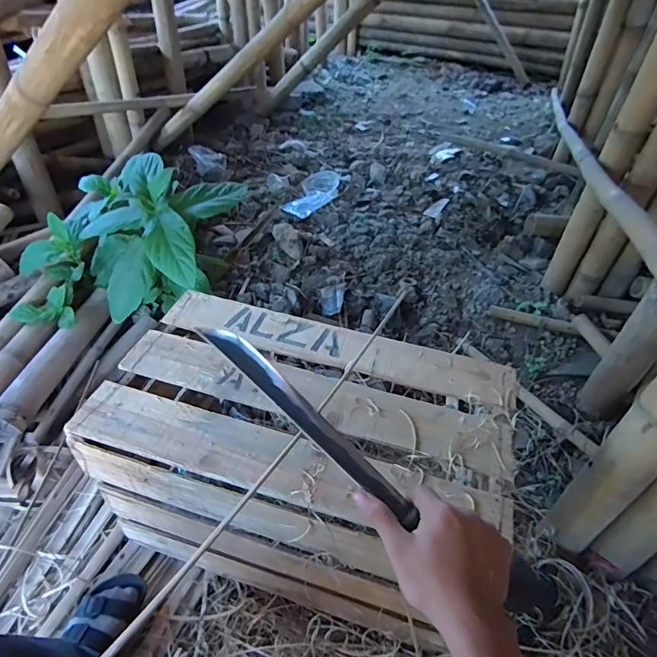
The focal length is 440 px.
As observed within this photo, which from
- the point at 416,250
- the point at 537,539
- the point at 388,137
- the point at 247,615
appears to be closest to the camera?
the point at 247,615

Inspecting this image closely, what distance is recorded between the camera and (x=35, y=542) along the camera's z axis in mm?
760

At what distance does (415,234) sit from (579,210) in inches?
21.42

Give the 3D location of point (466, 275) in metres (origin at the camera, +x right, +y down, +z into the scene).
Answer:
(0.474, -0.173, 1.574)

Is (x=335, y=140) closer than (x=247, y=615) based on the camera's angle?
No

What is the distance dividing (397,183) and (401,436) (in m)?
1.718

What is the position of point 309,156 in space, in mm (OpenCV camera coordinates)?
(-100, -817, 2204)

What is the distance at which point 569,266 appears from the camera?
1472 millimetres

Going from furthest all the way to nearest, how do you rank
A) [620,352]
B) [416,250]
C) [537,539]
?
[416,250] > [620,352] > [537,539]

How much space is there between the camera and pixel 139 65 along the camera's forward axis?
202.1cm

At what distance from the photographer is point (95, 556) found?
0.746 m

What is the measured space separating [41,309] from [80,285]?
17.8 centimetres

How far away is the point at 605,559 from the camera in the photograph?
2.650ft

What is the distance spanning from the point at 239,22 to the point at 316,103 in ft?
1.805

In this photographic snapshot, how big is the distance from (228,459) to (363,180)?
1767mm

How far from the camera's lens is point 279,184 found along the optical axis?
192.9 cm

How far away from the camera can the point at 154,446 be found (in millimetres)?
562

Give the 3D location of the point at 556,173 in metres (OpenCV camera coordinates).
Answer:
(1.074, -0.722, 2.220)

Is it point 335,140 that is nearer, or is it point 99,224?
point 99,224

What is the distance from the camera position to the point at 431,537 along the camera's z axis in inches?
13.44

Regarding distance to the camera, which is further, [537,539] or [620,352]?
[620,352]

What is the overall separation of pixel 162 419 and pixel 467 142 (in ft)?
7.991

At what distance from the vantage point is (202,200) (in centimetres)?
113.4
